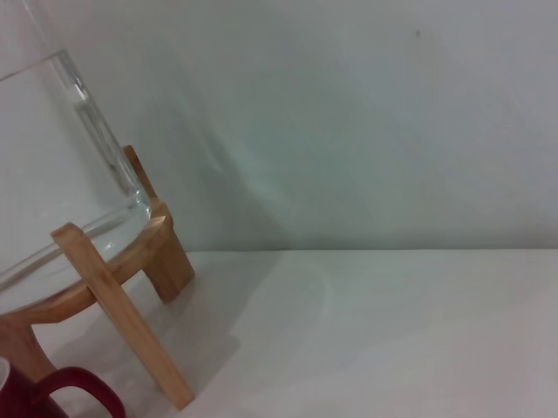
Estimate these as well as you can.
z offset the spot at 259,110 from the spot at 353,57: 6 centimeters
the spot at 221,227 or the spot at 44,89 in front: the spot at 44,89
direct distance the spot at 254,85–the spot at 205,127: 7 centimeters
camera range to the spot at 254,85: 42 centimeters
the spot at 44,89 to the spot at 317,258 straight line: 25 centimeters
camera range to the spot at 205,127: 46 centimeters
